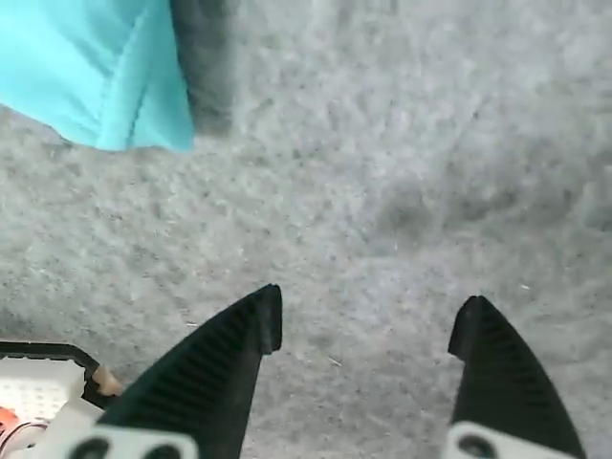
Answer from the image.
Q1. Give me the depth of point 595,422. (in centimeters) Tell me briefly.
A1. 19.1 cm.

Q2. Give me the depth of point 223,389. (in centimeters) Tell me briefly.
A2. Estimated at 9.0 cm.

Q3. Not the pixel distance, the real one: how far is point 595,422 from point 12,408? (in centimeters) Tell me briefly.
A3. Best guess: 30.5 cm.

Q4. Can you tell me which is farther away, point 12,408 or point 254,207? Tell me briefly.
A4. Point 12,408 is deeper.

